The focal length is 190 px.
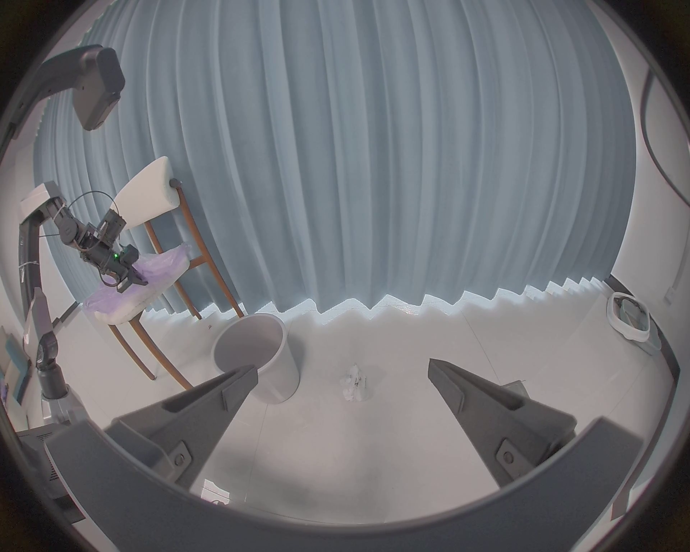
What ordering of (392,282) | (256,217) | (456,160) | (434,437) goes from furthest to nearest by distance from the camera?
1. (392,282)
2. (256,217)
3. (456,160)
4. (434,437)

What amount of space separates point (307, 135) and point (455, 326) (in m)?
0.92

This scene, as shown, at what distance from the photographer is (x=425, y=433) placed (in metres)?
0.41

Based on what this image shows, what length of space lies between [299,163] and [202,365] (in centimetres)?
84.2

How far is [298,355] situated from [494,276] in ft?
3.20

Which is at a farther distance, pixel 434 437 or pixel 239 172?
pixel 239 172

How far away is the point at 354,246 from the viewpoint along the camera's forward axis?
70.8cm

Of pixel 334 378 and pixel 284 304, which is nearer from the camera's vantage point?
pixel 334 378

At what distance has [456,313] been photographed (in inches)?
30.90

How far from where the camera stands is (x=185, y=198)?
1.696ft

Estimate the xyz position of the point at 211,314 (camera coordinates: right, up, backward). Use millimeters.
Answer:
(-703, -196, -846)

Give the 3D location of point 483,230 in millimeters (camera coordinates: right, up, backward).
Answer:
(572, 194, -648)

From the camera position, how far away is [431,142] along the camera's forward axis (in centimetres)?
47.6

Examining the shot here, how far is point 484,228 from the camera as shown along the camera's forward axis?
645mm

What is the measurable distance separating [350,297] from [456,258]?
0.51 m

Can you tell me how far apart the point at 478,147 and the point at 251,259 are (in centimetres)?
95.3

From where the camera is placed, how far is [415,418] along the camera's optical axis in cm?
45.2

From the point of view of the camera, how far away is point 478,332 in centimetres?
68.2

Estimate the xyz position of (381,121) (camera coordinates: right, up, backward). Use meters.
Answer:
(0.107, 0.461, -0.451)

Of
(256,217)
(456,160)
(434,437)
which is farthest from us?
(256,217)

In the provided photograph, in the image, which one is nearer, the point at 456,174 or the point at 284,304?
the point at 456,174

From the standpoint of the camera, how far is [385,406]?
49.7cm

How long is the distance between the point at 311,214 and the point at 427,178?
417mm
